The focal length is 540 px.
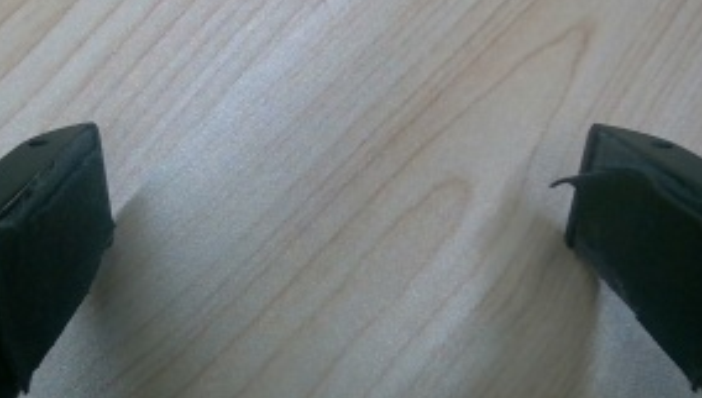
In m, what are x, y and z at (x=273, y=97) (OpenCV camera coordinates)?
(-0.016, -0.021, 0.109)

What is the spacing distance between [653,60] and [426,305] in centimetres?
7.5

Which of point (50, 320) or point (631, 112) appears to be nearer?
point (50, 320)

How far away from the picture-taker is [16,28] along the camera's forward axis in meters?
0.11

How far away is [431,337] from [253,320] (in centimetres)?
3.1

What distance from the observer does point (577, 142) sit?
0.367 ft

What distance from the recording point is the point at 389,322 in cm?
9.6

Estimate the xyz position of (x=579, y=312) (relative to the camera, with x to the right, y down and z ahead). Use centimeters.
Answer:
(4.0, 2.0, 10.0)

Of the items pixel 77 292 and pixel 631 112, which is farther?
pixel 631 112

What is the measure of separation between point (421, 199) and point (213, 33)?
0.06 m

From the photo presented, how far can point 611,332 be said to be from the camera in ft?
0.33

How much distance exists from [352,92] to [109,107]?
0.164ft

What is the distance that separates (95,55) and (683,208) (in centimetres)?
10.8

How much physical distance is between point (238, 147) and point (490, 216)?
0.05m

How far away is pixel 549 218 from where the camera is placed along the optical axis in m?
0.11

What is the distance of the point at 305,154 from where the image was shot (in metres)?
0.10

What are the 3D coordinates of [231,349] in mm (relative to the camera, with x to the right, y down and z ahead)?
(-21, 26, 92)

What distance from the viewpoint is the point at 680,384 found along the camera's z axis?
97 millimetres

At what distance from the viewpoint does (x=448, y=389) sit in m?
0.09

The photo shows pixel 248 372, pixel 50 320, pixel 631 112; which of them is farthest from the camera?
pixel 631 112

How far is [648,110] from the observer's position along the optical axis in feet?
0.38

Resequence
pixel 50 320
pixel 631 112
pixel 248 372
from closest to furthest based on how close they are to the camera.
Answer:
pixel 50 320, pixel 248 372, pixel 631 112

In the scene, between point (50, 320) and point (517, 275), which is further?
point (517, 275)
